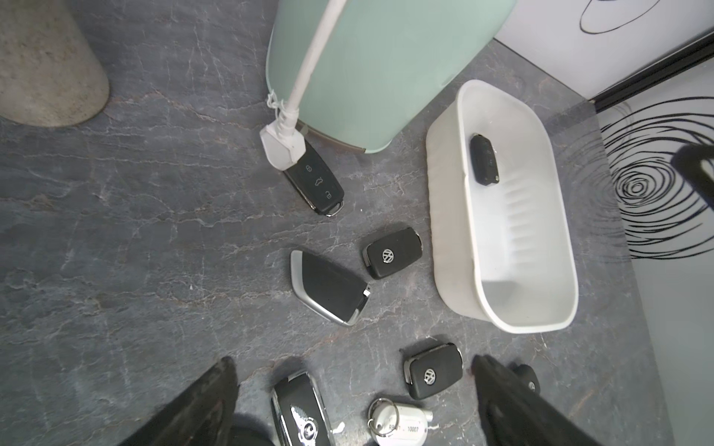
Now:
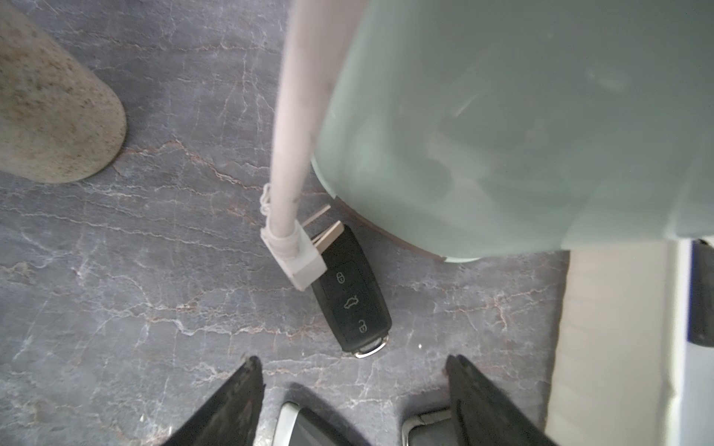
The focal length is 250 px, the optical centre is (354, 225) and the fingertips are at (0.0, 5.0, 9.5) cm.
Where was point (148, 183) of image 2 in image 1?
[141, 124]
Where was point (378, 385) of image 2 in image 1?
[343, 235]
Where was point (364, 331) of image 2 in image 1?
[330, 198]
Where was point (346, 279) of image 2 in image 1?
[312, 168]
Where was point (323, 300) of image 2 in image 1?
[300, 183]
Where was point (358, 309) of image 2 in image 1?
[323, 185]
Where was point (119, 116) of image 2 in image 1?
[103, 71]
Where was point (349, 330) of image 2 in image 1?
[320, 198]
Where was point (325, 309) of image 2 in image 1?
[302, 190]
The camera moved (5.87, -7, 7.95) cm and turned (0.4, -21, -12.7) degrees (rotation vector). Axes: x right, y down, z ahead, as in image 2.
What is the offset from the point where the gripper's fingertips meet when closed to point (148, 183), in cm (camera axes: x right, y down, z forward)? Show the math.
Same point in image 1: (141, 124)
Lens distortion: small
Corrected for the turn = (141, 124) rotated by (-0.4, 21, 12.7) degrees = (286, 117)
Shift in x = 286 - 148 = 138 px
Pixels from centre = 286 - 354 = -68 px
Depth = (focal length × move right - pixels from centre × move ahead) / shift = (250 × 5.87 - (-68) × 7.95) / 138 = (1467.5 - (-540.6)) / 138 = 2008.1 / 138 = 14.6 cm
Right of the camera ≈ -12.1 cm
Down from the camera ≈ -2.3 cm
From the fingertips = (right, down, depth) - fingertips = (-12.1, -2.3, 14.6) - (0.0, 5.0, 9.5) = (-12.1, -7.3, 5.1) cm
Is that point where the fingertips would close? no
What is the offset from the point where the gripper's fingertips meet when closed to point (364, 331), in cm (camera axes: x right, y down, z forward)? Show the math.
Same point in image 1: (330, 198)
Lens distortion: small, but non-square pixels can throw off triangulation
Depth by eye ≈ 13.5 cm
Right of the camera ≈ 0.6 cm
Down from the camera ≈ 5.4 cm
From the fingertips = (right, down, depth) - fingertips = (0.6, 5.4, 13.5) - (0.0, 5.0, 9.5) = (0.6, 0.4, 4.0) cm
Is that point where the fingertips would close? no
